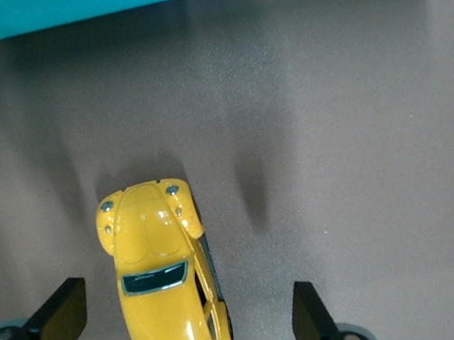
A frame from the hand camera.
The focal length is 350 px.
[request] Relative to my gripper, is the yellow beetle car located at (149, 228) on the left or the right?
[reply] left
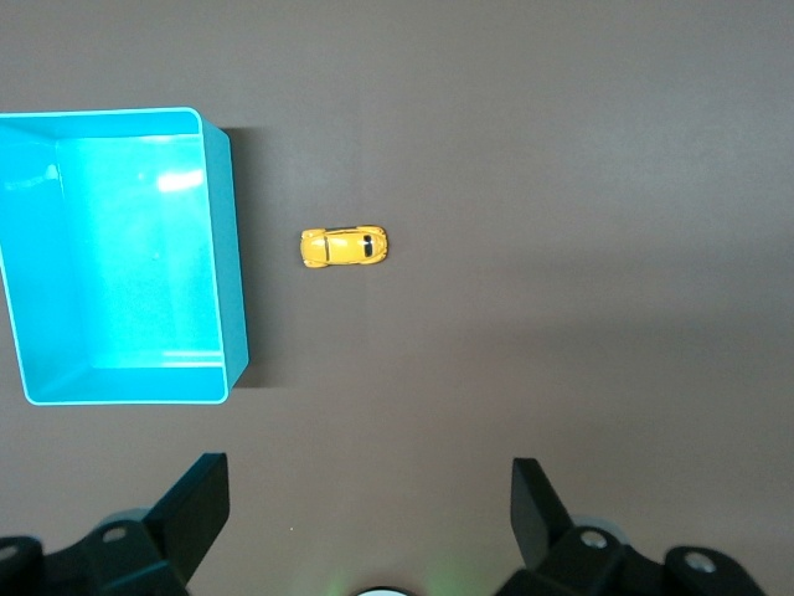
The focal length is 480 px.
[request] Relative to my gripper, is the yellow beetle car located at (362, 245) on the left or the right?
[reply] left
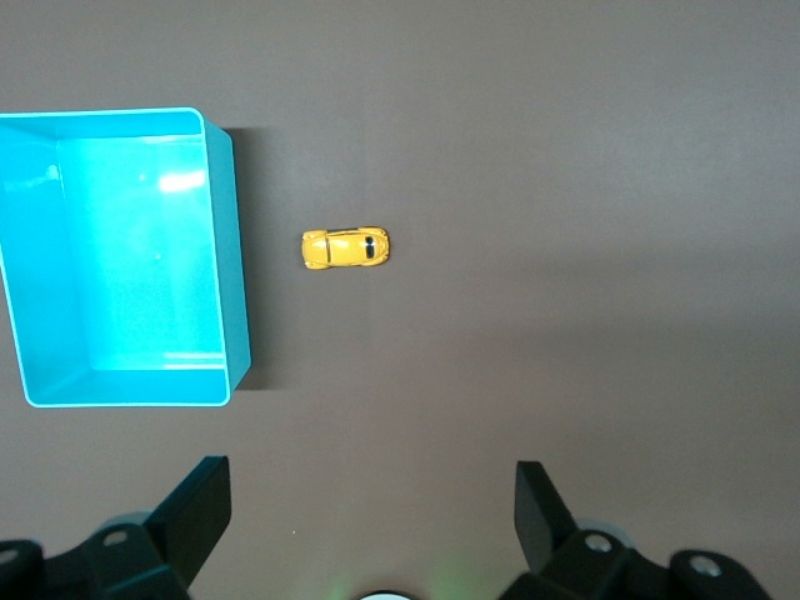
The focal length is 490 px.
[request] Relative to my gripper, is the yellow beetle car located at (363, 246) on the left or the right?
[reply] left
